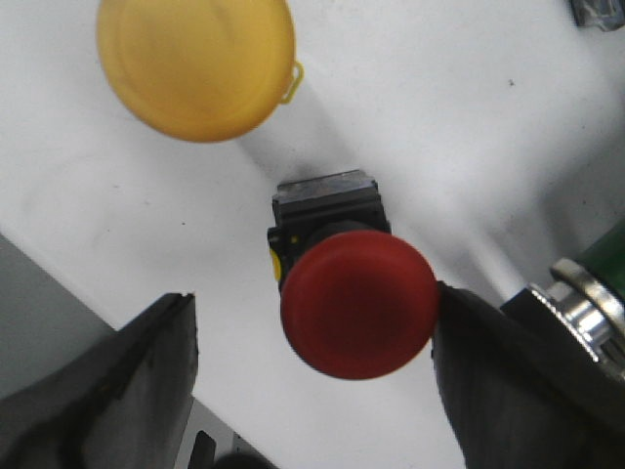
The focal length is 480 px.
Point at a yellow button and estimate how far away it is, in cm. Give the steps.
Position in the image: (200, 68)
Edge pixels: (104, 70), (292, 70)
Size in pixels = 292 - 104 = 188 px
True size ~ 3.7 cm
Depth = focal length * true size / size in pixels = 480 * 3.7 / 188 = 9.4 cm
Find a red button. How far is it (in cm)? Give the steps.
Position in the image: (361, 293)
Edge pixels: (281, 304), (437, 304)
Size in pixels = 437 - 281 = 156 px
True size ~ 3.9 cm
Depth = focal length * true size / size in pixels = 480 * 3.9 / 156 = 12.0 cm
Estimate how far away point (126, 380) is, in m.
0.08
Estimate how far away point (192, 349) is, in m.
0.12
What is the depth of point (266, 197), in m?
0.18
